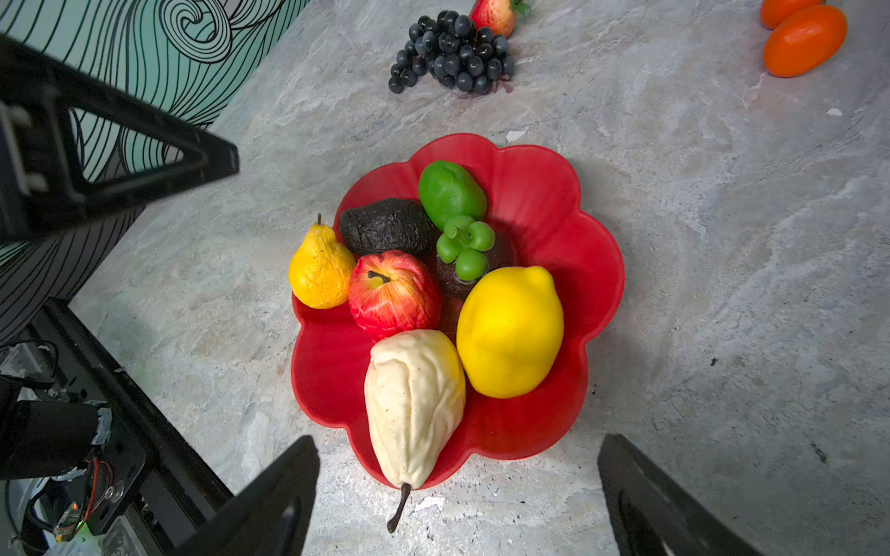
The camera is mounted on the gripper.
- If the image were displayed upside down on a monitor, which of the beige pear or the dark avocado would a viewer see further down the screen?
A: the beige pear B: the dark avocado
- B
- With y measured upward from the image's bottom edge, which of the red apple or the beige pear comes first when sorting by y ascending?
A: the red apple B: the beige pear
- B
